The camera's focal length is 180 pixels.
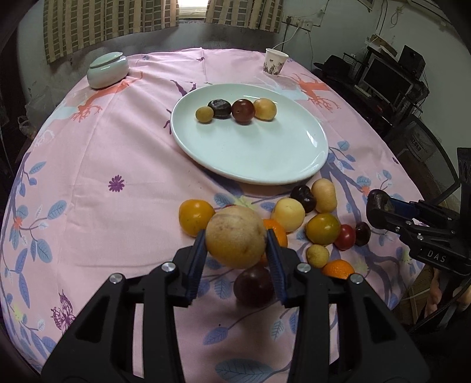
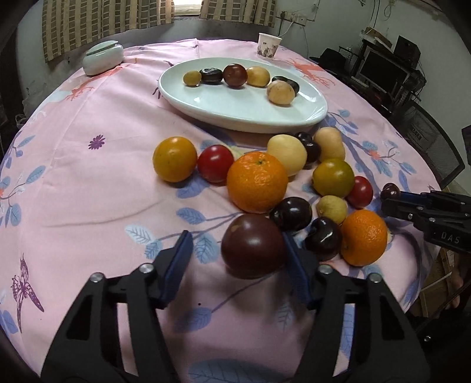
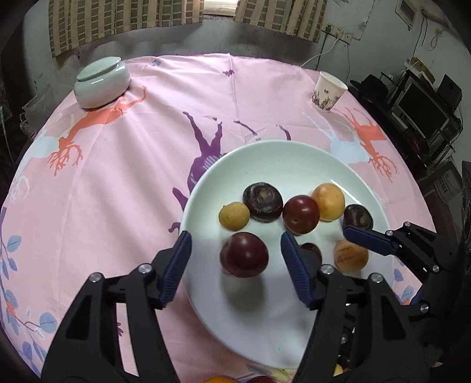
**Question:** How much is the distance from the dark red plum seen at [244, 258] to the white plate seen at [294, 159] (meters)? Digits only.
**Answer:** 0.153

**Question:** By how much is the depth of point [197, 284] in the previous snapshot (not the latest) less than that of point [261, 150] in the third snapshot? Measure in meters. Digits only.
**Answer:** 0.109

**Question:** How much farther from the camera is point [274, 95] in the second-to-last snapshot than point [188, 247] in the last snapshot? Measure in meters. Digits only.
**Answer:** 0.119

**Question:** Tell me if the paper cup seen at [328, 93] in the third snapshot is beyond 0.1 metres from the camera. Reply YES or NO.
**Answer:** YES

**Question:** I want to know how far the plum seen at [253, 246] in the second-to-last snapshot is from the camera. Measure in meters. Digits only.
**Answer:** 0.093

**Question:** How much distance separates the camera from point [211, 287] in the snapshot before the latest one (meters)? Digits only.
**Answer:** 0.103

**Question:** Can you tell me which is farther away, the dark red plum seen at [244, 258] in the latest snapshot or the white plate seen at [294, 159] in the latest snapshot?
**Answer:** white plate

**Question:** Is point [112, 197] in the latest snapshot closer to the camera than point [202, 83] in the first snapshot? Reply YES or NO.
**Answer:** YES

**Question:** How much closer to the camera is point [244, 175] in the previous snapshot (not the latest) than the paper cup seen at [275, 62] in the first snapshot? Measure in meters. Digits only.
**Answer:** 0.314

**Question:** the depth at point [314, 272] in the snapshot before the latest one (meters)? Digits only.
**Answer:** 0.072

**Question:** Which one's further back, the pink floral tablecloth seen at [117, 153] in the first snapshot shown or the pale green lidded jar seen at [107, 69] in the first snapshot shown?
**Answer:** pale green lidded jar

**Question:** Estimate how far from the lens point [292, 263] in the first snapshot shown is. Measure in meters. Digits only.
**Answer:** 0.080

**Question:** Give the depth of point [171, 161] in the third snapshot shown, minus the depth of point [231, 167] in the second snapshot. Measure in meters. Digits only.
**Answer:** 0.089

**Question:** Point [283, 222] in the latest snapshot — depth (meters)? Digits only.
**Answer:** 0.177

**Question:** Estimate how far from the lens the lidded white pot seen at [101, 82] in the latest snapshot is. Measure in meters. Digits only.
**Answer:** 0.237

